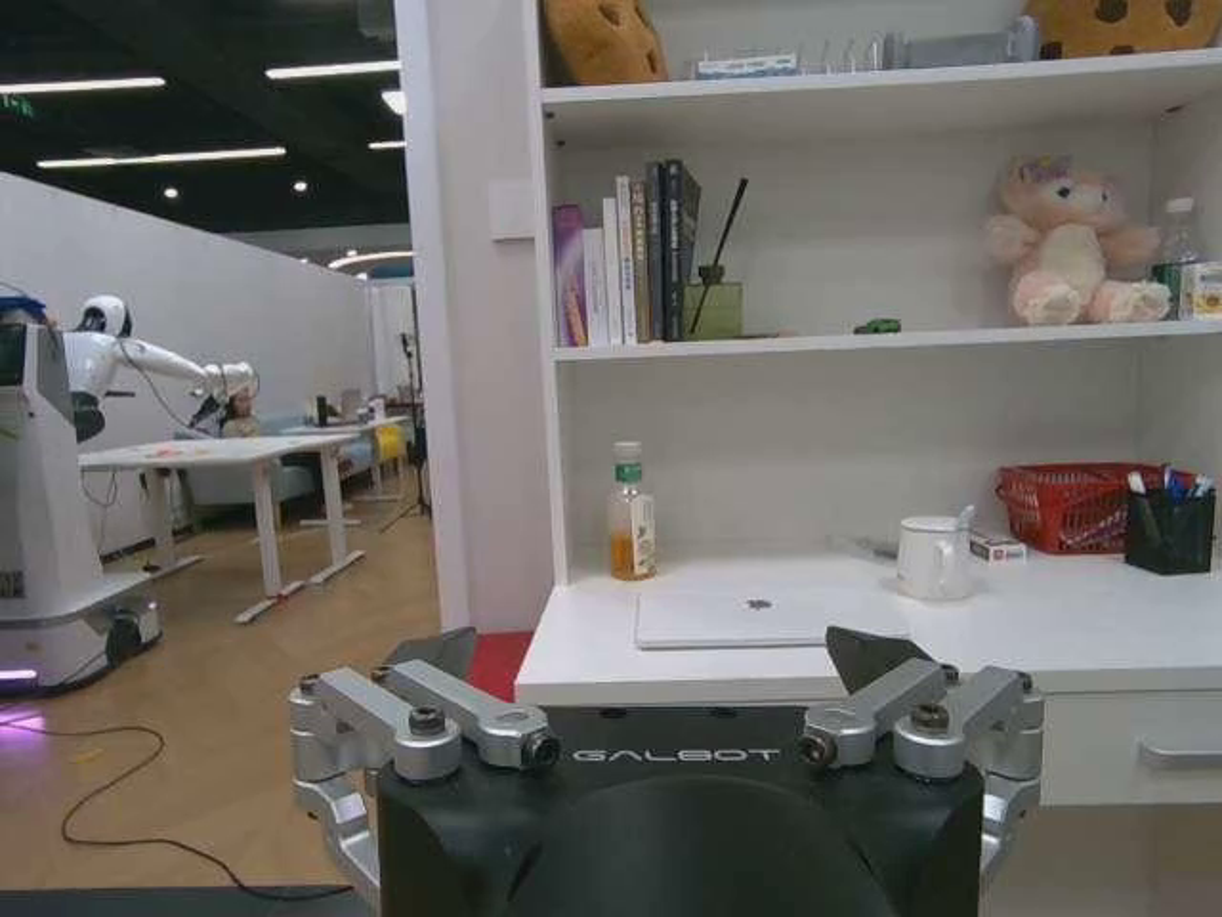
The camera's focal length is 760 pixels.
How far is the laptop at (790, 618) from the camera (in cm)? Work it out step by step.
Actual size ~ 32.0 cm
Opposite edges: (636, 620), (901, 617)
Size in the image = sqrt((901 - 636)**2 + (620 - 617)**2) = 265 px
Depth = focal length * actual size / size in the image = 760 * 32.0 / 265 = 91.8 cm
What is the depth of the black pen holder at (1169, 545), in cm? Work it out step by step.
Actual size ~ 10.3 cm
Opposite edges: (1168, 574), (1171, 499)
Size in the image = sqrt((1171 - 1168)**2 + (574 - 499)**2) = 75 px
Depth = focal length * actual size / size in the image = 760 * 10.3 / 75 = 104.4 cm
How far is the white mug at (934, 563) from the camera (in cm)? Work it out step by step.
Actual size ~ 10.6 cm
Opposite edges: (934, 516), (934, 598)
Size in the image = 598 - 516 = 82 px
Depth = focal length * actual size / size in the image = 760 * 10.6 / 82 = 98.2 cm
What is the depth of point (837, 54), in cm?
112.4
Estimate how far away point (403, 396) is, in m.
5.99
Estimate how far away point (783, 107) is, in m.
1.07
